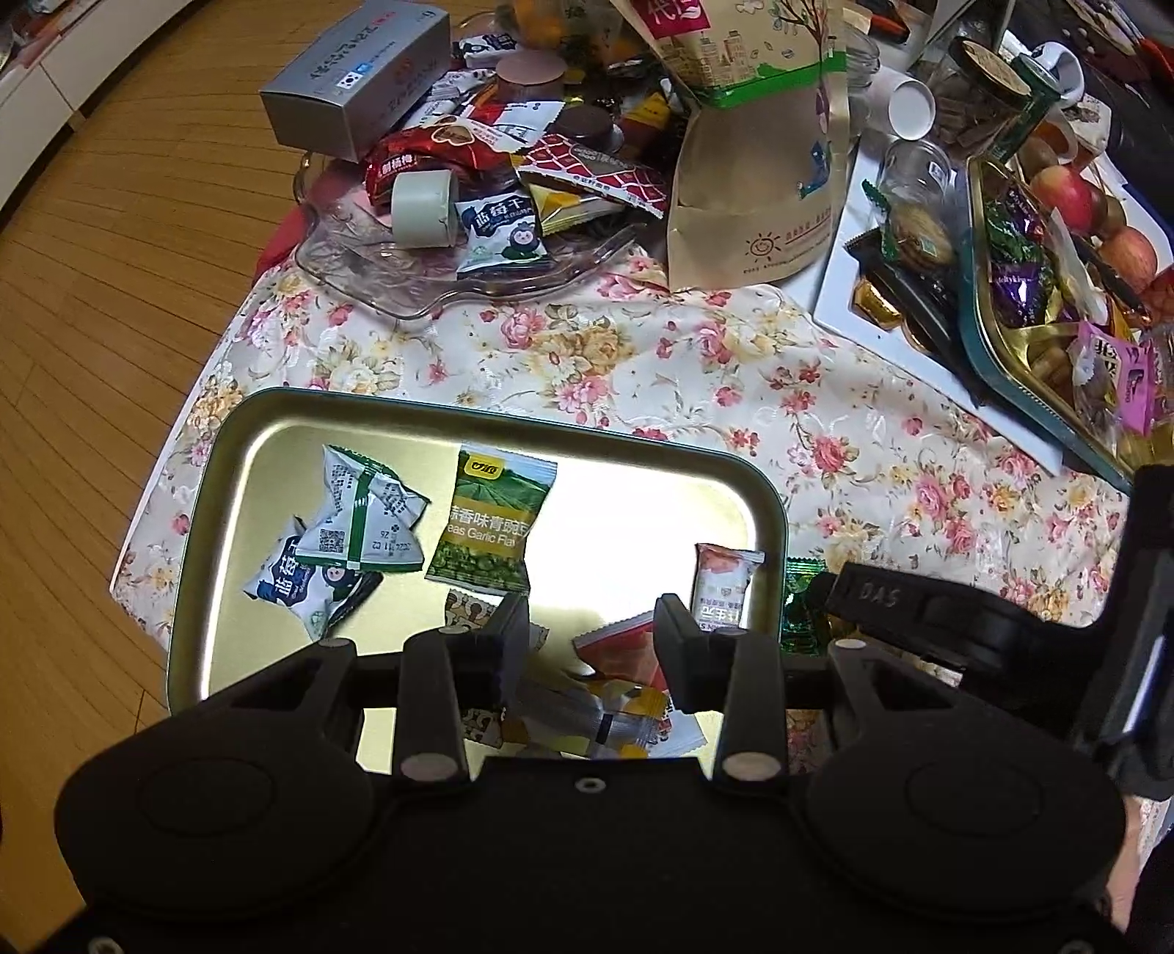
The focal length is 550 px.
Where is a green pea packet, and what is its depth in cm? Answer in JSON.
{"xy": [489, 527], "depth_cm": 26.9}
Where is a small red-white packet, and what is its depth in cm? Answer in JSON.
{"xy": [723, 588], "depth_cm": 27.1}
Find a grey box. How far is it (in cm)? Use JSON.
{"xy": [352, 81], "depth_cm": 24.9}
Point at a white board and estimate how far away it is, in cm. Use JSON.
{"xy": [836, 293], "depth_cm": 31.5}
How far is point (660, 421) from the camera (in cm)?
30.3
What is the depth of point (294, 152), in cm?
70.9
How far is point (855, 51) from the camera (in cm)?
24.3
